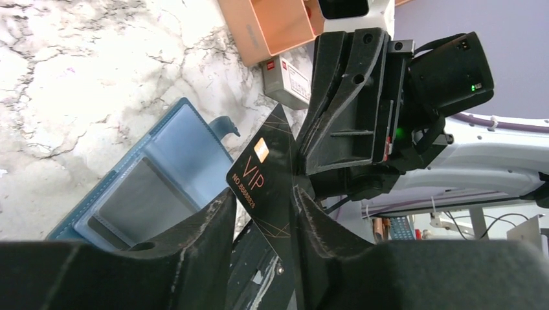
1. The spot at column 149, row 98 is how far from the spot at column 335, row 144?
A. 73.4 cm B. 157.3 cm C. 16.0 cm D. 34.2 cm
C.
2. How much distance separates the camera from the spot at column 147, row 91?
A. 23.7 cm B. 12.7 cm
A.
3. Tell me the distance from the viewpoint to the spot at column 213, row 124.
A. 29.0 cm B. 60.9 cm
A.
